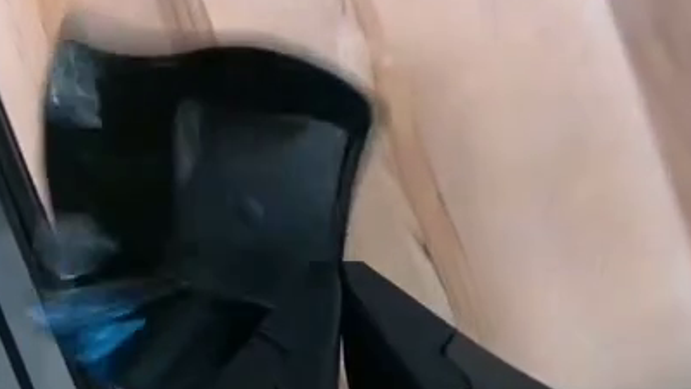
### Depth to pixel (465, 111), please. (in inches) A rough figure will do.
5

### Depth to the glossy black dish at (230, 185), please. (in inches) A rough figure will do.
6

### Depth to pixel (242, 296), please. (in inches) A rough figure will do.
6

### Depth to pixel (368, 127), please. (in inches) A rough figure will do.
5

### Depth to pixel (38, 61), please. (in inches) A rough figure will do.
7

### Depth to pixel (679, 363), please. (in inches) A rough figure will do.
5

